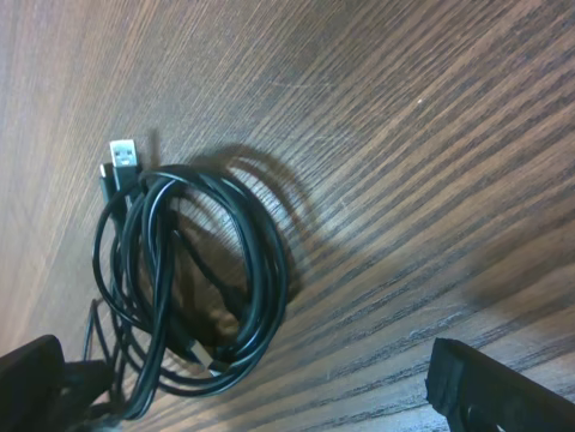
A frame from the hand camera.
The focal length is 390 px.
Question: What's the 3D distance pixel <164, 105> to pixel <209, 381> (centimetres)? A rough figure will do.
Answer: 13 cm.

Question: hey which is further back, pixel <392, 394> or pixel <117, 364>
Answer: Pixel <117, 364>.

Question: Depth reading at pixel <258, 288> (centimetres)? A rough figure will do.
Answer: 15 cm.

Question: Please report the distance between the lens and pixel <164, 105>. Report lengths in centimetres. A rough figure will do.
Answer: 18 cm.

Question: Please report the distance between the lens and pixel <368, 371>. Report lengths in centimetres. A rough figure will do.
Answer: 14 cm.

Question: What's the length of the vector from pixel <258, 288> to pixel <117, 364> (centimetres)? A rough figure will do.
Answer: 17 cm.

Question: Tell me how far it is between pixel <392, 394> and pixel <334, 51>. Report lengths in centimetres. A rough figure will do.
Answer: 11 cm.

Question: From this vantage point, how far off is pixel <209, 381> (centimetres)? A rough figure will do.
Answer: 18 cm.

